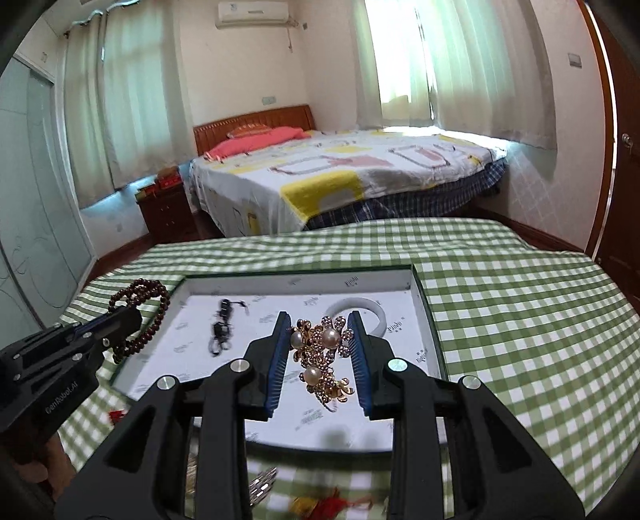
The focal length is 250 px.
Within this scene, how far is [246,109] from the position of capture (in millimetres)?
2252

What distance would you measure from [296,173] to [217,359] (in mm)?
565

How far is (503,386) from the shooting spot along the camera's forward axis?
0.517 ft

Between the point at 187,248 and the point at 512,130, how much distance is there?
1.70 metres

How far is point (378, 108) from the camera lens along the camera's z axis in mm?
1705

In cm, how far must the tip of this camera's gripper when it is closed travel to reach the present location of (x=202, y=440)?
9.1

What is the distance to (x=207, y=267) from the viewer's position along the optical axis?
428 millimetres

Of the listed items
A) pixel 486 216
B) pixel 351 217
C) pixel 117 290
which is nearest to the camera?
pixel 117 290

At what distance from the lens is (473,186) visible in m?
1.00

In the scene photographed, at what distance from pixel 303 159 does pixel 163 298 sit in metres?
0.84

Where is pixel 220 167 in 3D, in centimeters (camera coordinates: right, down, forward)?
(-56.5, -51.4, 126.0)

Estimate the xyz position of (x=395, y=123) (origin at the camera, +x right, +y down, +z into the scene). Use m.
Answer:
(0.589, -1.035, 1.637)

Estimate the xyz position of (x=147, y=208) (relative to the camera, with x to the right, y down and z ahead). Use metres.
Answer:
(-1.493, -0.428, 1.731)

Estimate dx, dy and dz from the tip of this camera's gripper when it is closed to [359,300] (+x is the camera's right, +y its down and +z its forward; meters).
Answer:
(0.046, 0.013, 0.155)

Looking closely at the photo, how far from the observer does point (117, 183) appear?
5.383 ft

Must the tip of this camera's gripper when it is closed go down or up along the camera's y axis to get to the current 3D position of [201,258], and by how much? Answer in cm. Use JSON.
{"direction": "up", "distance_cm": 3.6}

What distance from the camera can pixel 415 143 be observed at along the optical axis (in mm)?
1095

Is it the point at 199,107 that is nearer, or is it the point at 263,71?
the point at 199,107

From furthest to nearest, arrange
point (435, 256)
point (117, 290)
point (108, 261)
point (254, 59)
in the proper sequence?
point (254, 59), point (108, 261), point (117, 290), point (435, 256)

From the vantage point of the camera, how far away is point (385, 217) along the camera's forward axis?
695 mm

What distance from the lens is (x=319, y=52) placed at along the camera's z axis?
1998 millimetres

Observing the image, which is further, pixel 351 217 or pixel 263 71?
pixel 263 71

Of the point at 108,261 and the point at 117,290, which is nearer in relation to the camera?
the point at 117,290

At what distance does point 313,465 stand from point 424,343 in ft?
0.51

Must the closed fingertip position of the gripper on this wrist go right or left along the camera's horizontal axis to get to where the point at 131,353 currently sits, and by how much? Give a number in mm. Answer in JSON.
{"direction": "left", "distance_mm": 134}

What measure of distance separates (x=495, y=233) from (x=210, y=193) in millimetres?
1422
